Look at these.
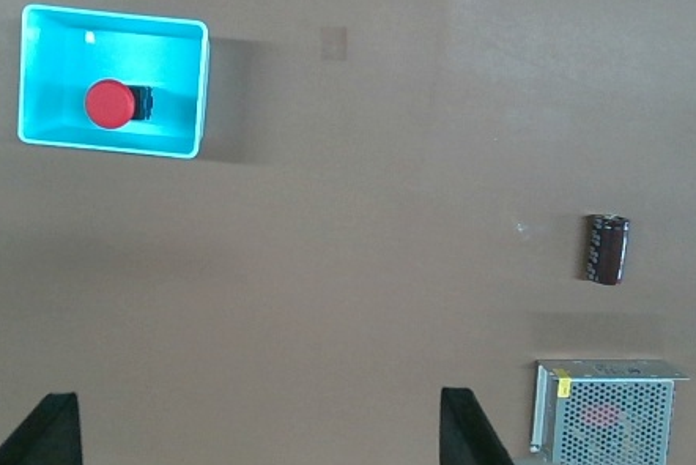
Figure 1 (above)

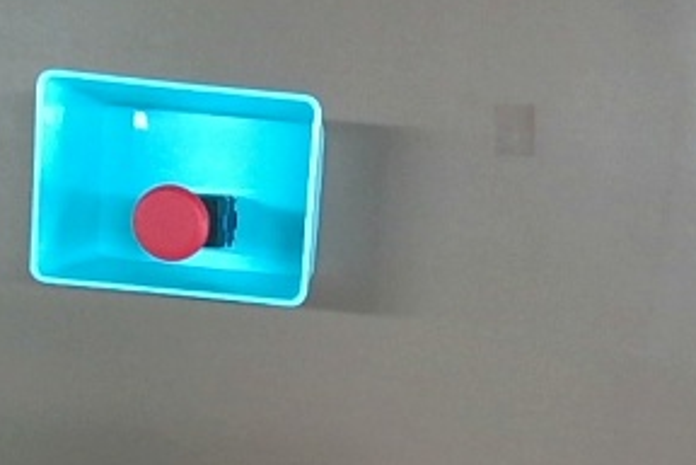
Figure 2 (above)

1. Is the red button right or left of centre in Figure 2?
left
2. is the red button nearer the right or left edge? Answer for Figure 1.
left
